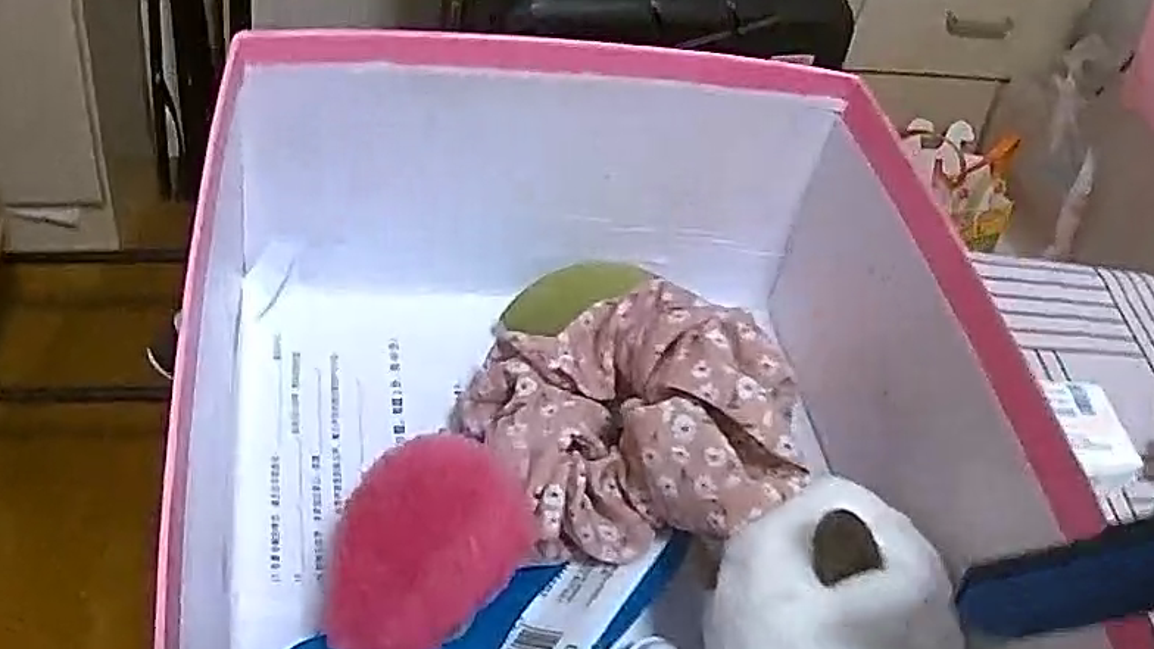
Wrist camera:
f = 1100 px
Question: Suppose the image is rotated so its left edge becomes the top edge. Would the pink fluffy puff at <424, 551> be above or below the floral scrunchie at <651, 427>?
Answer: Above.

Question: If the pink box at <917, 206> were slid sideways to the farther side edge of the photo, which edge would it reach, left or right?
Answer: Left.

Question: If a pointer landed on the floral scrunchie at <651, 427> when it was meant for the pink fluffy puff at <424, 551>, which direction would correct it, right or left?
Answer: Left.

